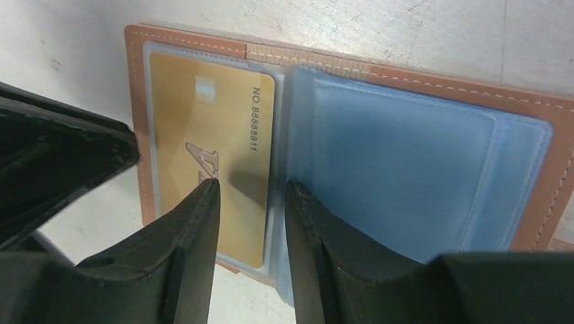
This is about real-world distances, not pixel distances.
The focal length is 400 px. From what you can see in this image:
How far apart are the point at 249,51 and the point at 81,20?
0.090m

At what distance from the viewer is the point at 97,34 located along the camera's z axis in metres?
0.169

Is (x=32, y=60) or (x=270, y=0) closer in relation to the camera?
(x=270, y=0)

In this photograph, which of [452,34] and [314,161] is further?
[314,161]

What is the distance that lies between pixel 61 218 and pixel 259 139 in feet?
0.574

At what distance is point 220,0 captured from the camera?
0.447ft

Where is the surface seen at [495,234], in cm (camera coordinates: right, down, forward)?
(6.0, 2.1, 11.9)

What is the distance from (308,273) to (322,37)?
75mm

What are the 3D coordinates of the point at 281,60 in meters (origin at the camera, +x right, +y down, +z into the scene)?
(-0.002, -0.034, 0.132)

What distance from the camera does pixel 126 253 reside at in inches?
3.02

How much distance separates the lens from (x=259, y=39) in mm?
136

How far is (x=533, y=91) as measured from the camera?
0.108 metres

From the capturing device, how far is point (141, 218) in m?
0.205

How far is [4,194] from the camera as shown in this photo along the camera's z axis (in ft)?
0.408

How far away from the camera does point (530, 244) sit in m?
0.123

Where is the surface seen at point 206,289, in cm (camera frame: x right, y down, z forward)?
(-2.3, 3.6, 11.3)

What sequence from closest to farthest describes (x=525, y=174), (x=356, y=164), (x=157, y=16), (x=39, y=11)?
(x=525, y=174) < (x=356, y=164) < (x=157, y=16) < (x=39, y=11)

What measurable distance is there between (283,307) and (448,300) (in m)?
0.162

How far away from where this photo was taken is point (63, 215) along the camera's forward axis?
245 millimetres

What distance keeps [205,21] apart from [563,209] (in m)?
0.128

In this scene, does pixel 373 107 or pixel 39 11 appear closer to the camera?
pixel 373 107

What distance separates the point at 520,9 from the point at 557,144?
0.121 feet

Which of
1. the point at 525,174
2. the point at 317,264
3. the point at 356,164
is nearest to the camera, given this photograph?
the point at 317,264
